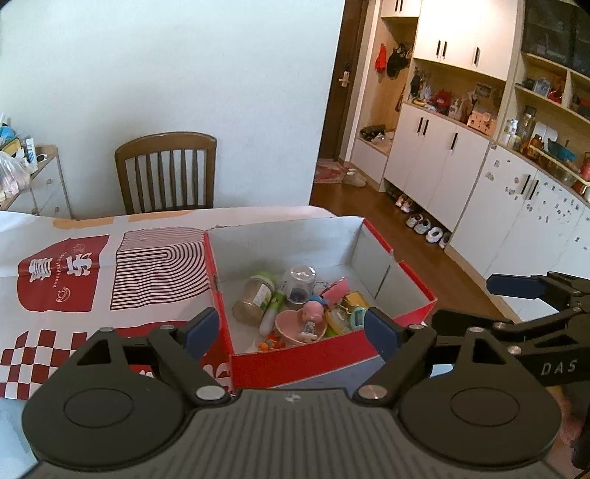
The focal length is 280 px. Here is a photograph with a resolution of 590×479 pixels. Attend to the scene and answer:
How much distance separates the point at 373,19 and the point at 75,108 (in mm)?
2794

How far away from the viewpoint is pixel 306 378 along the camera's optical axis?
0.331 metres

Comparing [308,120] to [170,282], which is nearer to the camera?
[170,282]

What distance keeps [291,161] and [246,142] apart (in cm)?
25.3

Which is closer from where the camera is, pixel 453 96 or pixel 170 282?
pixel 170 282

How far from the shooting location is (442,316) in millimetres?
149

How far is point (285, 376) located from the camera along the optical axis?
0.304 metres

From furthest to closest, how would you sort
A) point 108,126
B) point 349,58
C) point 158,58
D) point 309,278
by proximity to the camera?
point 349,58 → point 108,126 → point 158,58 → point 309,278

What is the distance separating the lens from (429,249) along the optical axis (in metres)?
1.986

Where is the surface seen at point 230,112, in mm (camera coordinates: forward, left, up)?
(1064, 263, 571)

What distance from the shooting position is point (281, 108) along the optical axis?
113.2 centimetres

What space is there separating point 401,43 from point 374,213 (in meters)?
1.977

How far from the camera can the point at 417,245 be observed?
6.574 ft

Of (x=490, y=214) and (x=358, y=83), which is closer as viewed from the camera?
(x=490, y=214)

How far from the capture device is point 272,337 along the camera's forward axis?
370mm

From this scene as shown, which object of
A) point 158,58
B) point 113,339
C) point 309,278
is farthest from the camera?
point 158,58

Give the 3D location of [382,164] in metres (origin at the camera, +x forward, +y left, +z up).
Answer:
(2.552, -0.891, 0.806)

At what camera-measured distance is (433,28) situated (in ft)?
4.944

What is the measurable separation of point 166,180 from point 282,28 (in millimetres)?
847

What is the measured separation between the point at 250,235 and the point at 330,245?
152 mm

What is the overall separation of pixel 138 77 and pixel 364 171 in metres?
2.464

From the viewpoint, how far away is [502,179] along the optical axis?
138.2cm

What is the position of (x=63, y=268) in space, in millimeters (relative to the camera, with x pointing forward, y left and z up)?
(388, 433, -43)
